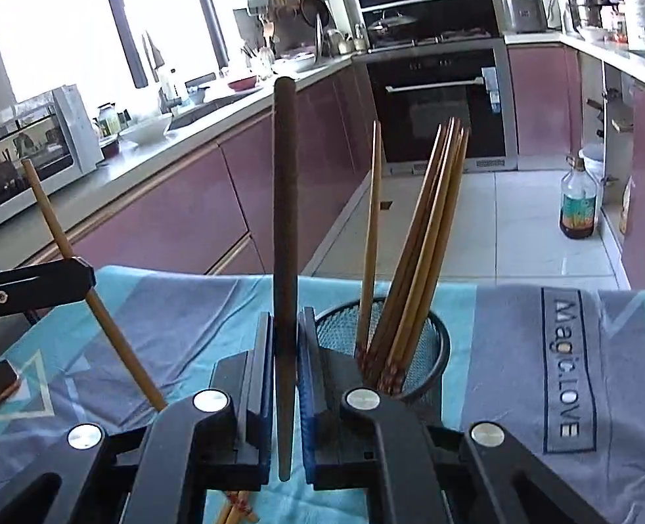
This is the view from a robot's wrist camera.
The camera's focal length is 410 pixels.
more distant of the spot at pixel (x=256, y=98) / the spot at pixel (x=138, y=126): spot at pixel (x=256, y=98)
deeper object, the spot at pixel (x=538, y=408) vs the spot at pixel (x=584, y=201): spot at pixel (x=584, y=201)
the spot at pixel (x=555, y=370) depth value (feet): 0.9
